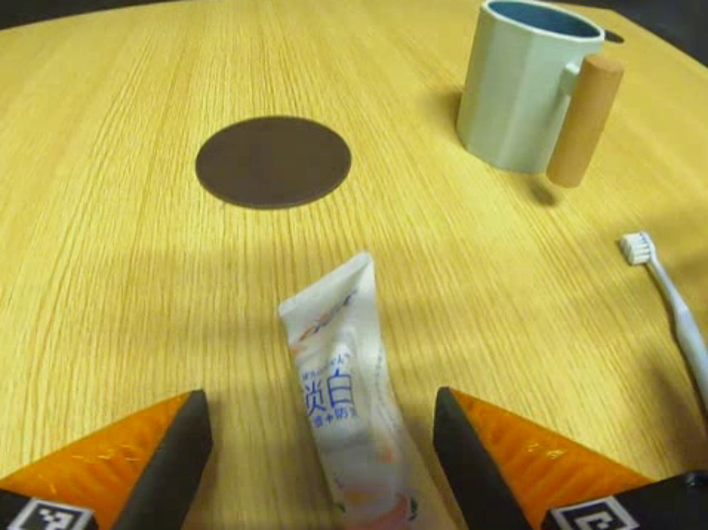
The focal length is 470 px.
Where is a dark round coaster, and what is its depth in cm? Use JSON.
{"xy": [273, 162], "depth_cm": 27.4}
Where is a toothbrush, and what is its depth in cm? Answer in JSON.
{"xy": [690, 354], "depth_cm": 16.6}
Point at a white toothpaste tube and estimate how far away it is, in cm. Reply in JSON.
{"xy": [372, 452], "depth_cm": 13.2}
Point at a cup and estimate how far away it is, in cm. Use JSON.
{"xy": [528, 85], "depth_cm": 23.5}
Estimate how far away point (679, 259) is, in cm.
21.9
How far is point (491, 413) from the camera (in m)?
0.123
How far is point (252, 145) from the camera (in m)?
0.285
